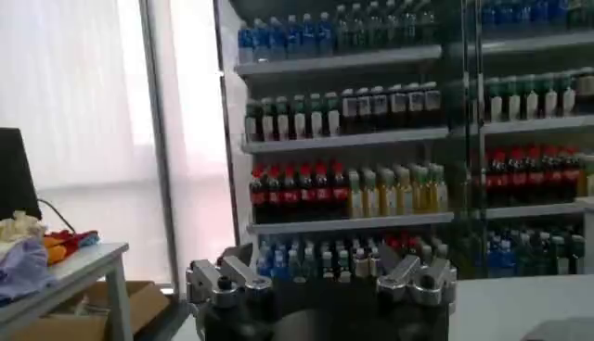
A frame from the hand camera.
Operator: Determine the distance from the point at (323, 143) to the point at (288, 181). Give it in meters. Tell me briefly.
Robot: They're about 0.22 m apart.
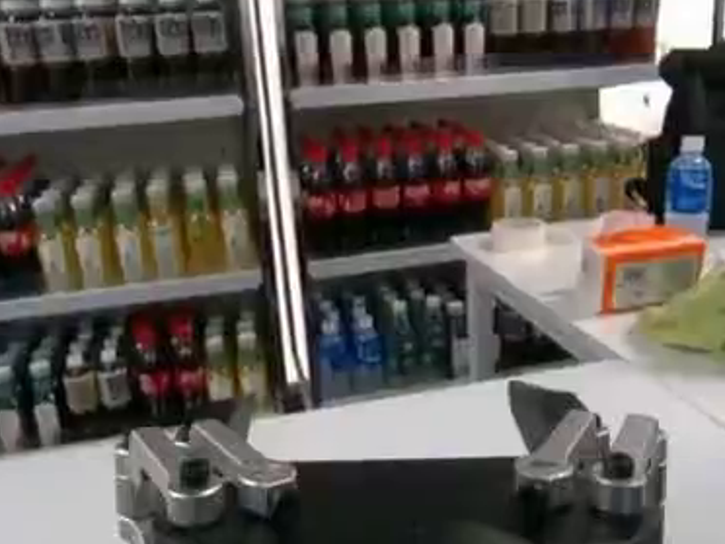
Operator: Determine the distance from the point at (575, 156) to the point at (445, 53). Give it in meters. Tell me briefly.
Robot: They're about 0.40 m apart.
